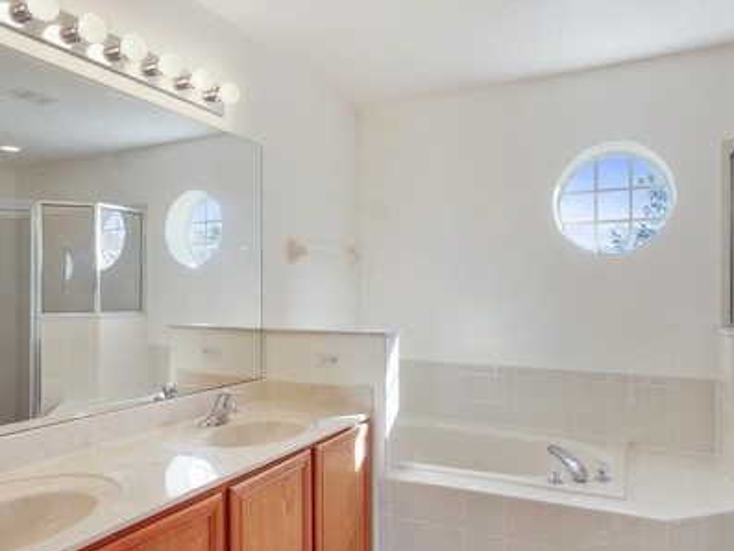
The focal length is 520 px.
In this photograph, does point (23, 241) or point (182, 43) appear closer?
point (23, 241)

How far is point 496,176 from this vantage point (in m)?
3.20

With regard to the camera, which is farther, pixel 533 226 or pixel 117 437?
pixel 533 226

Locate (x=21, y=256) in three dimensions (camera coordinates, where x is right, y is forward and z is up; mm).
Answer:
(-1020, 1527, 55)

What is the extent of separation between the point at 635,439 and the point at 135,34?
9.77 feet

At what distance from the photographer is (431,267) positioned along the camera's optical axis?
11.0ft

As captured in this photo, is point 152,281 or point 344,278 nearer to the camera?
point 152,281

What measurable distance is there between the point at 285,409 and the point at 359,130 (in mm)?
2062

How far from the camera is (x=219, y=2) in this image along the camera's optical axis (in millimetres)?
2253

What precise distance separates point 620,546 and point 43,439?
1968mm

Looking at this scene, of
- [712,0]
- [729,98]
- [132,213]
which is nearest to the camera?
[132,213]

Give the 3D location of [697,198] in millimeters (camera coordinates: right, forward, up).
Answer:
(1699, 2766, 388)

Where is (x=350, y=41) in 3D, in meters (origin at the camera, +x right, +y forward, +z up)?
(-0.09, 2.66, 1.15)

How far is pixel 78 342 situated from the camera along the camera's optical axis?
1697mm

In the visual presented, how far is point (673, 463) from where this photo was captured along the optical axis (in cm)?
255

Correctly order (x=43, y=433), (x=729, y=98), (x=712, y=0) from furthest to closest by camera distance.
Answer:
(x=729, y=98) → (x=712, y=0) → (x=43, y=433)

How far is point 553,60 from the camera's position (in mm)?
2853

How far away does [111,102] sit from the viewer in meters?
1.84

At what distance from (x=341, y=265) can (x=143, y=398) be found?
66.1 inches

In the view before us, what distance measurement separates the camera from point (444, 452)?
3047 millimetres

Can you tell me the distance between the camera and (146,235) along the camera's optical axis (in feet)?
6.44

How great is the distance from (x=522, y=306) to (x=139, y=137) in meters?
2.21

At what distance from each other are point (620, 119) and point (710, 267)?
2.99 ft
